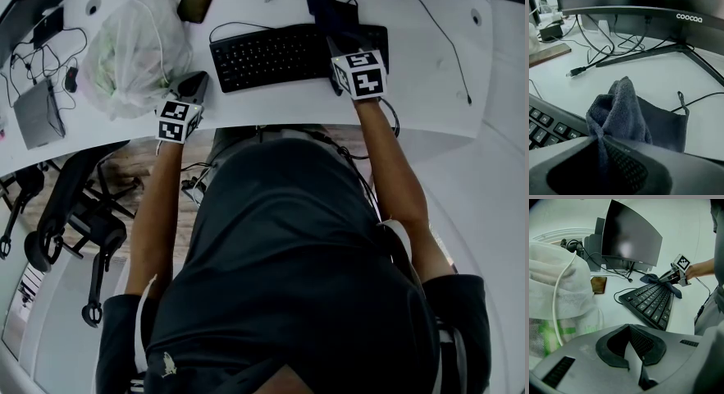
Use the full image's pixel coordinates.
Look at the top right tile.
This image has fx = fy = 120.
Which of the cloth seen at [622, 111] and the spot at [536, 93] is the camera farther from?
The spot at [536, 93]
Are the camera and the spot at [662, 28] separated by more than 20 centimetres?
Yes
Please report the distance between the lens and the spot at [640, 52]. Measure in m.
0.265 metres
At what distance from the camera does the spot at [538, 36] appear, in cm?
35.2 centimetres
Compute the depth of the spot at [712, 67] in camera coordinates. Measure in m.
0.226 metres
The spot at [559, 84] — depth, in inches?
8.2 inches
